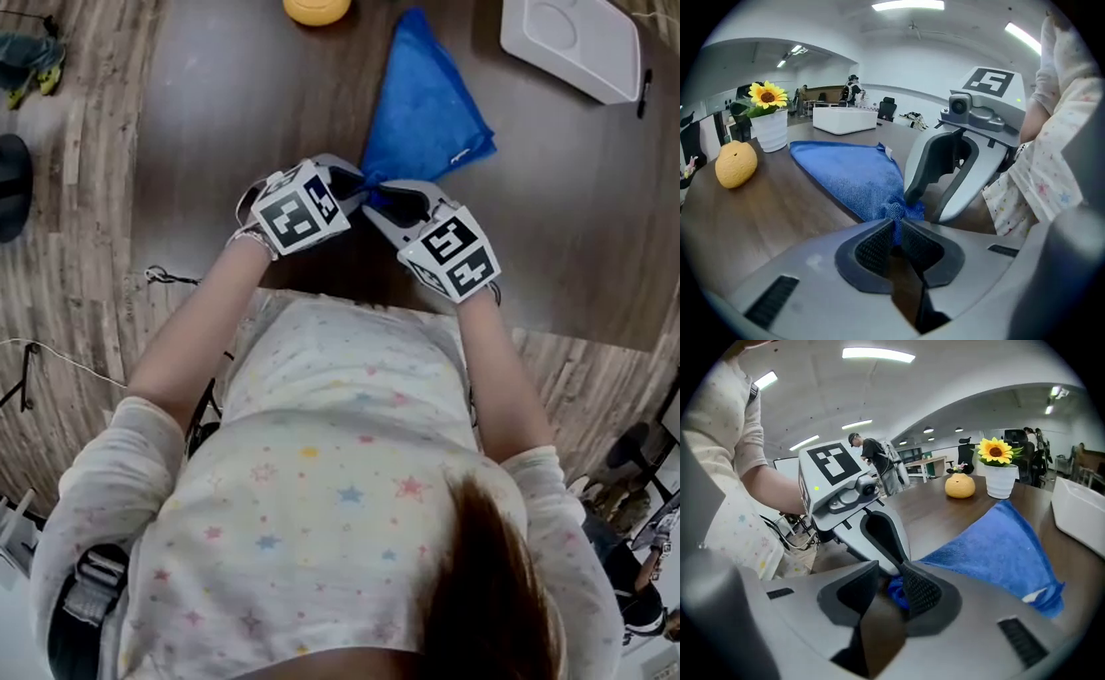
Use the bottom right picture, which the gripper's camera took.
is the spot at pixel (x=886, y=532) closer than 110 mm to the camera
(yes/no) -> No
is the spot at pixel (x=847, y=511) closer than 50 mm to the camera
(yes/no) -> No
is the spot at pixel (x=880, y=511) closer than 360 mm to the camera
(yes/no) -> Yes
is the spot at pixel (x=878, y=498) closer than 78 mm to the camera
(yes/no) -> No
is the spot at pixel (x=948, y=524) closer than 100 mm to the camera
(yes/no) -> No
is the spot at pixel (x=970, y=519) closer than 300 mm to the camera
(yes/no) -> Yes
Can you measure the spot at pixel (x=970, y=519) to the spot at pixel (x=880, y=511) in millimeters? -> 201 mm
